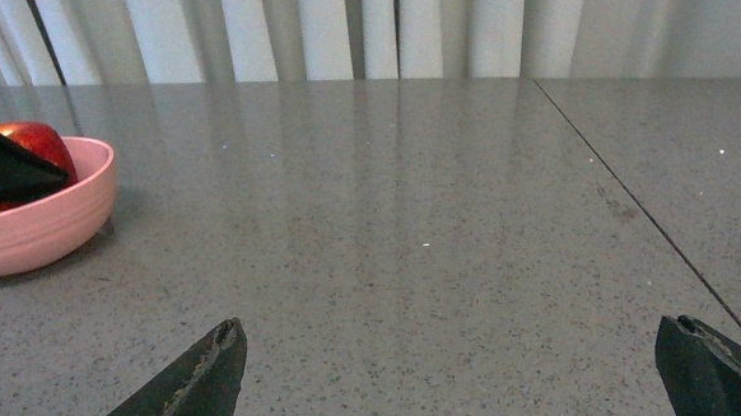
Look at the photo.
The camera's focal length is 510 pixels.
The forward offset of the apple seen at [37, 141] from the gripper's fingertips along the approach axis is 23.8 cm.
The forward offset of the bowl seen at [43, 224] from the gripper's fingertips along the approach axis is 17.6 cm.
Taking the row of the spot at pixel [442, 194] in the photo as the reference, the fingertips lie below it.
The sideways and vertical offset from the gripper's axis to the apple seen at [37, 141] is 24.7 cm to the left and 5.5 cm down.
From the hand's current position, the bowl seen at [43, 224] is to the left.
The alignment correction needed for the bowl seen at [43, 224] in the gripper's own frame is 21.4 cm to the left and 8.2 cm down.
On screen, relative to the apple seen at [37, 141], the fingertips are lower.
